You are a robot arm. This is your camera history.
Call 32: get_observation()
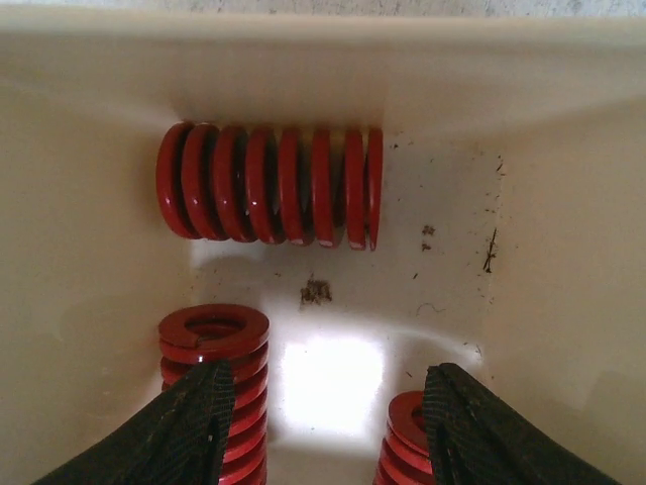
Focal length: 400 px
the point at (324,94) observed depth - 7.5 centimeters.
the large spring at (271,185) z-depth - 9.2 centimeters.
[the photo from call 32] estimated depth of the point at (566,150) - 8.0 centimeters.
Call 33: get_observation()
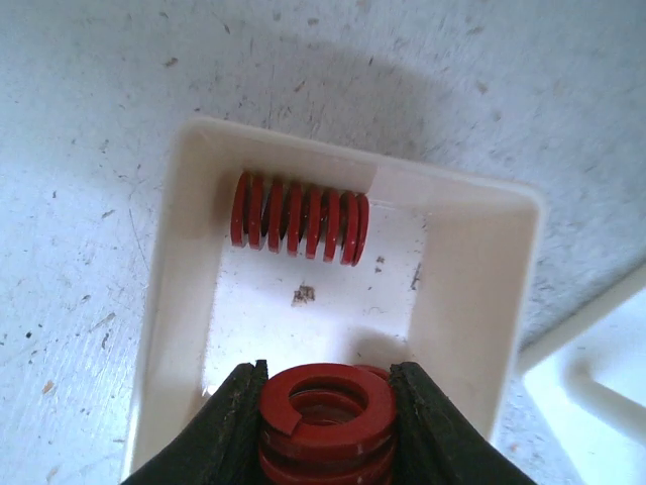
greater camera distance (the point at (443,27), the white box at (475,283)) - The point at (443,27).
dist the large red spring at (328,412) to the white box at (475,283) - 7.5 centimeters.
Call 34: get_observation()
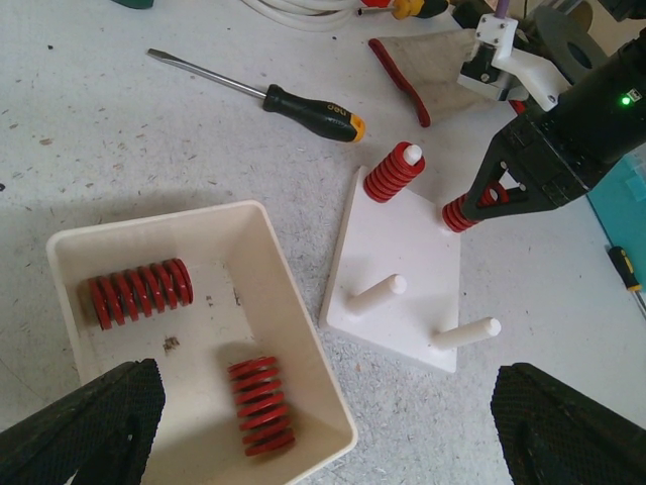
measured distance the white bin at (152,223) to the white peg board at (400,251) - 21.2 centimeters.
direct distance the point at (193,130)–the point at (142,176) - 6.1 centimeters.
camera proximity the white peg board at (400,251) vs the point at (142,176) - The point at (142,176).
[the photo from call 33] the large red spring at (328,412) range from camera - 9.2 centimeters.
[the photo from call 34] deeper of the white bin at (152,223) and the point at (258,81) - The point at (258,81).
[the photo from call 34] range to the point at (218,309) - 26.4 centimeters.
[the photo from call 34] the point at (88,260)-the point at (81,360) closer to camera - The point at (81,360).
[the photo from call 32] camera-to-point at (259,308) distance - 12.6 centimeters.
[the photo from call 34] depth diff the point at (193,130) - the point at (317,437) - 10.0 centimeters.
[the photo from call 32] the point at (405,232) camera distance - 11.5 centimeters.
